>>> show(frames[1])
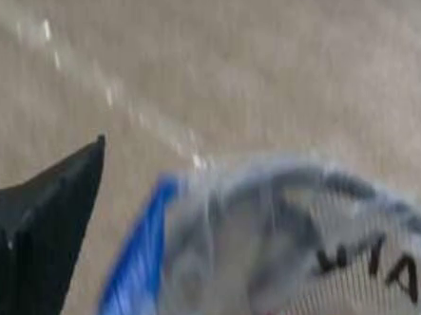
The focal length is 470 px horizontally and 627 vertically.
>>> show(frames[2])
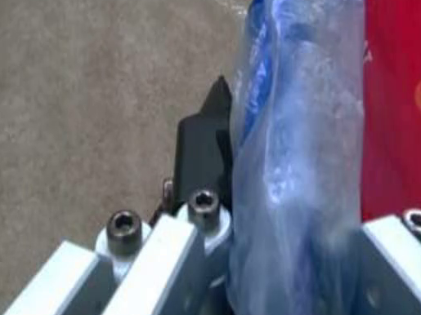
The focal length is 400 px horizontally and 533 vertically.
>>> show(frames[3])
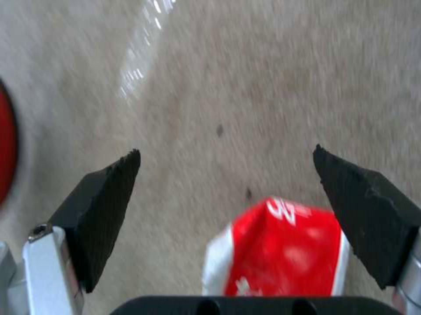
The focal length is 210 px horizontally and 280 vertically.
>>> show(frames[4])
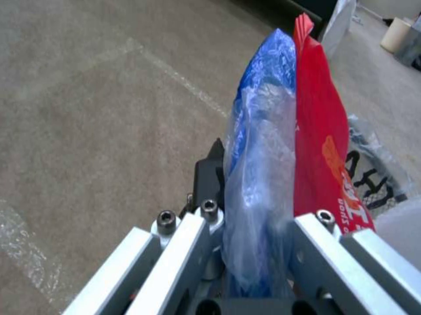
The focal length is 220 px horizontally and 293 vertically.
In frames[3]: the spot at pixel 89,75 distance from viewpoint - 29 cm
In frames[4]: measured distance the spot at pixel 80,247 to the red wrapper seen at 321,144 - 44 cm
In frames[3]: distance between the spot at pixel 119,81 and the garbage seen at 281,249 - 24 cm
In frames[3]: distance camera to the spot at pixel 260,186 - 19 cm
